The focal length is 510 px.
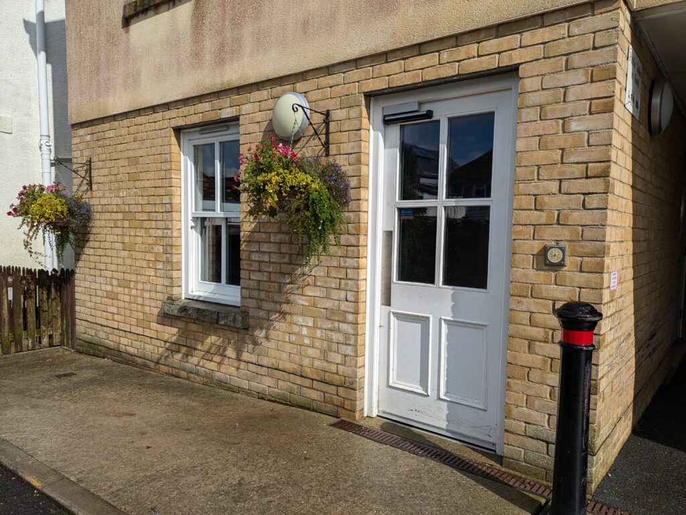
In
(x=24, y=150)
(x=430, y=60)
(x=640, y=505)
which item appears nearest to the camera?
(x=640, y=505)

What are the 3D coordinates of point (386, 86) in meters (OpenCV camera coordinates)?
(0.34, -1.31, 3.86)

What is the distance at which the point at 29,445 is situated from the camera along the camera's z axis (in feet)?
12.5

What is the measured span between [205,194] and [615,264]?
13.3 feet

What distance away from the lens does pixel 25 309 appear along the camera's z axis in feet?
22.6

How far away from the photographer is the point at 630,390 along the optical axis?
3910 millimetres

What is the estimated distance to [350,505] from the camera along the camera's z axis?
2957mm

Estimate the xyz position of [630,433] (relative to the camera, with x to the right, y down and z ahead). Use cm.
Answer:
(229, 140, 402)

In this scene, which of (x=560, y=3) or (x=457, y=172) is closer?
(x=560, y=3)

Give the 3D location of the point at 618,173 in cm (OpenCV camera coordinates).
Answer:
(168, -52, 309)

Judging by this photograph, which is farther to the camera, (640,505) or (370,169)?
(370,169)

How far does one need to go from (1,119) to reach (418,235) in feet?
24.8

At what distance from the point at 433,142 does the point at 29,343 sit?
613cm

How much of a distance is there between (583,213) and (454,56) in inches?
55.1

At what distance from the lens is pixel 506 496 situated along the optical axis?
3.04 meters

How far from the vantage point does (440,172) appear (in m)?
3.81

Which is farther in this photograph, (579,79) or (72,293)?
(72,293)

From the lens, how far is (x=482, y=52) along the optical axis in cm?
339

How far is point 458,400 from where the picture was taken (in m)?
3.76

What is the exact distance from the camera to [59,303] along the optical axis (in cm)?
714

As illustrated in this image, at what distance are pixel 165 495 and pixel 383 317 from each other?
2.02 m

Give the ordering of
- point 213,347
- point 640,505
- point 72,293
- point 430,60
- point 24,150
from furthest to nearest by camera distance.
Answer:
1. point 24,150
2. point 72,293
3. point 213,347
4. point 430,60
5. point 640,505

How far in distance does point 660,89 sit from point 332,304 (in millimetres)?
2957
